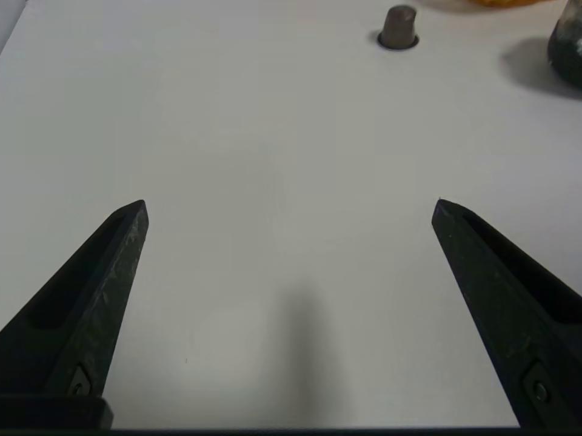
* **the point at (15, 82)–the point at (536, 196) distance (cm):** 44.3
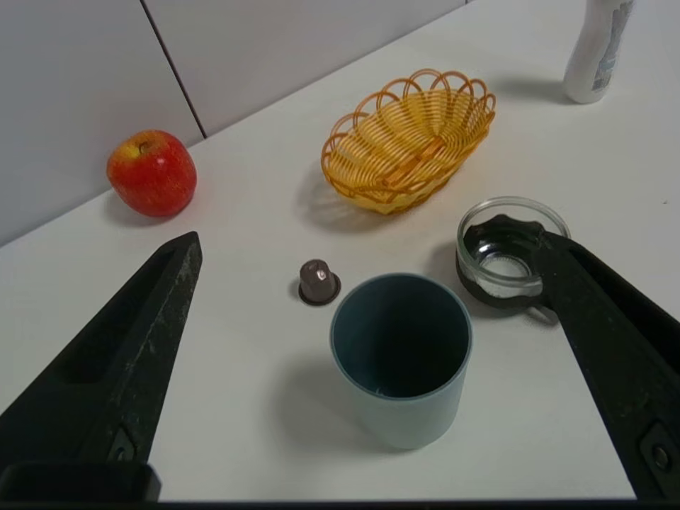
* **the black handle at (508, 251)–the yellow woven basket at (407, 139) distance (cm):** 15.8
